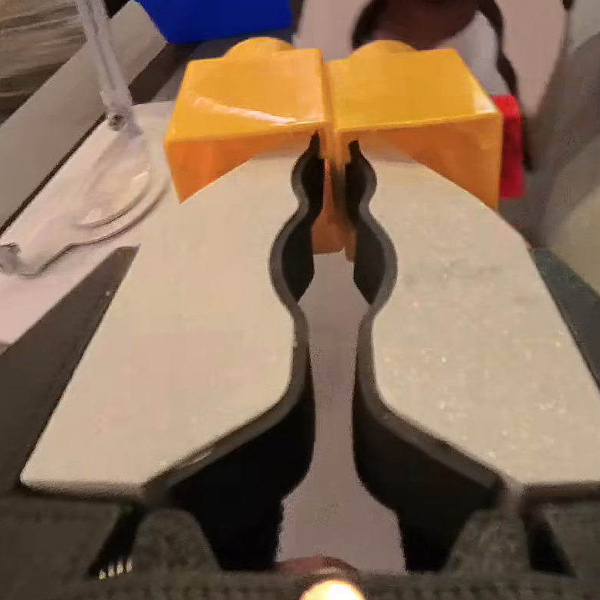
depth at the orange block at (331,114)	4.6 in
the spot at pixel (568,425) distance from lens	2.8 in
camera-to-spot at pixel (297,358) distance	3.1 in
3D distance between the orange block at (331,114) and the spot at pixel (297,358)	2.3 in
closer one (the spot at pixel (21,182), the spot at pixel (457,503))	The spot at pixel (457,503)
